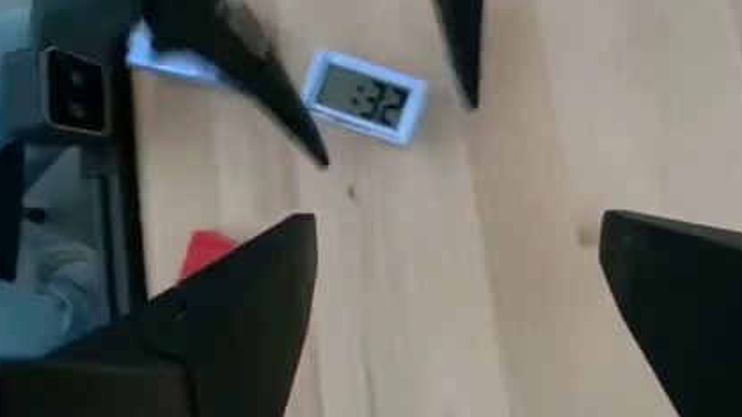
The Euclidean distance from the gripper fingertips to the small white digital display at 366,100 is 198 mm.
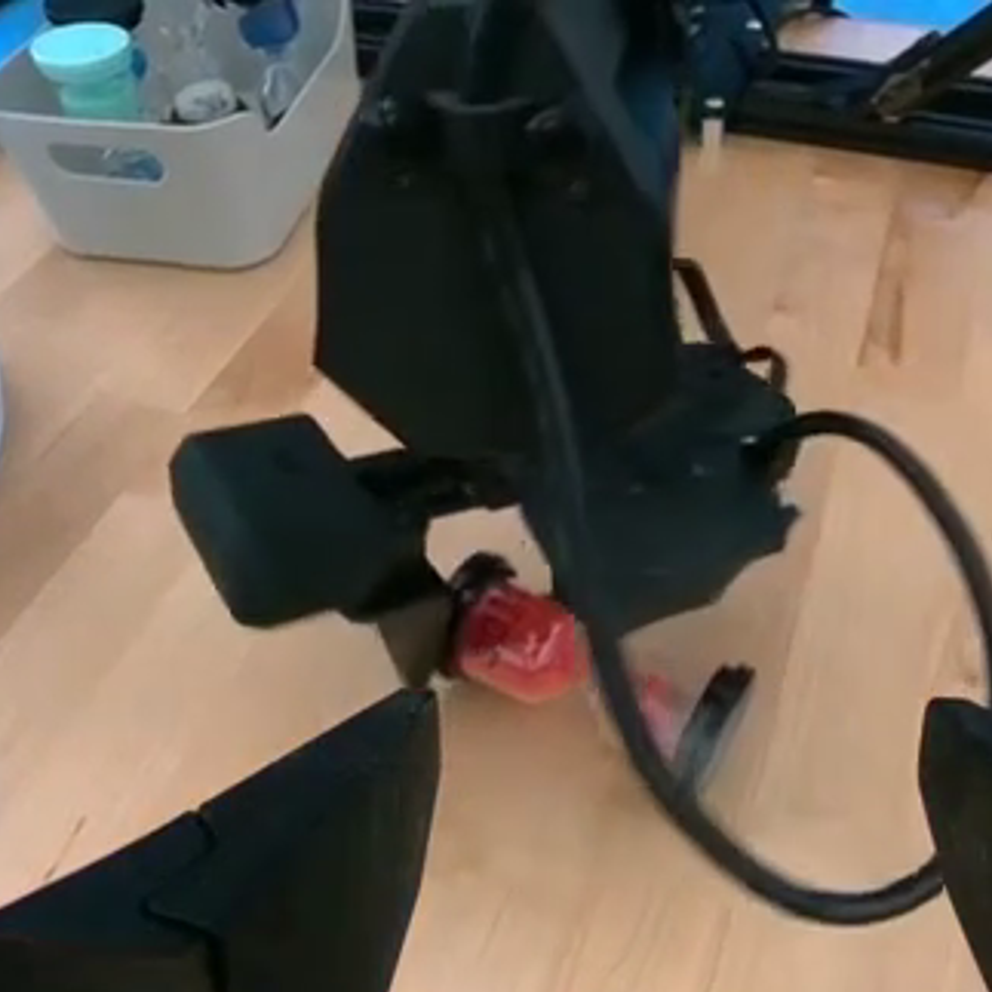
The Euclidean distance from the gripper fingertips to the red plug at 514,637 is 176 mm.
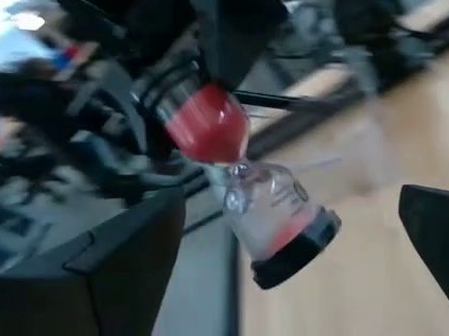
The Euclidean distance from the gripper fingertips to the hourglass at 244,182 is 42 mm.
